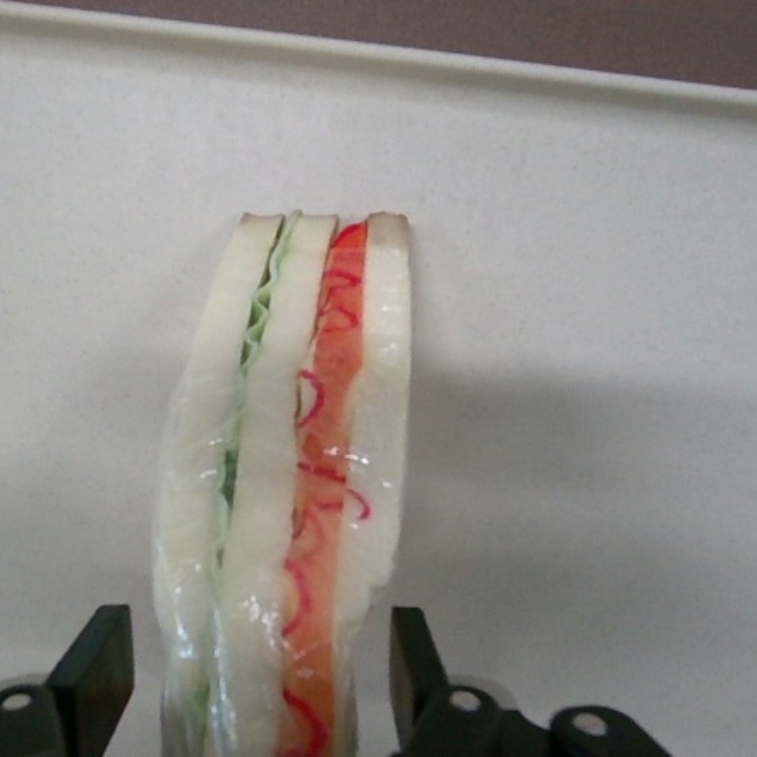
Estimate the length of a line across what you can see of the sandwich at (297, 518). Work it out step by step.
True size ≈ 4.6 cm
Opposite edges: (155, 510), (400, 524)
Size in the image = √((400 - 155)² + (524 - 510)²) = 245 px
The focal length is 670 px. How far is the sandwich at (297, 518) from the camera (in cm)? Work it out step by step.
Depth = focal length × true size / size in the image = 670 × 4.6 / 245 = 12.6 cm
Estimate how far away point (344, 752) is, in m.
0.117
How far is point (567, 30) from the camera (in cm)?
17.2
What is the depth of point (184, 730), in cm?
11.9
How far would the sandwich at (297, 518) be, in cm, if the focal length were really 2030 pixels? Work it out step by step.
Depth = focal length × true size / size in the image = 2030 × 4.6 / 245 = 38.1 cm
